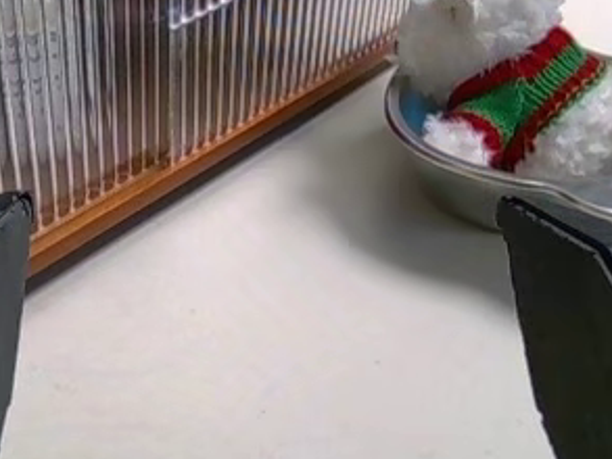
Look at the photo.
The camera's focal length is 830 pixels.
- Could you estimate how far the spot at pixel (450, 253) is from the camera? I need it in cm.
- 32.7 cm
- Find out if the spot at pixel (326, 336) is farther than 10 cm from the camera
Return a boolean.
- true
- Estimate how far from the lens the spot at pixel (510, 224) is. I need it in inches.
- 4.4 in
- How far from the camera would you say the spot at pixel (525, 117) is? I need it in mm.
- 354 mm
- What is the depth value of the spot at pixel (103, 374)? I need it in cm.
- 25.9 cm
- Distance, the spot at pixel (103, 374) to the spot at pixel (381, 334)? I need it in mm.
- 94 mm
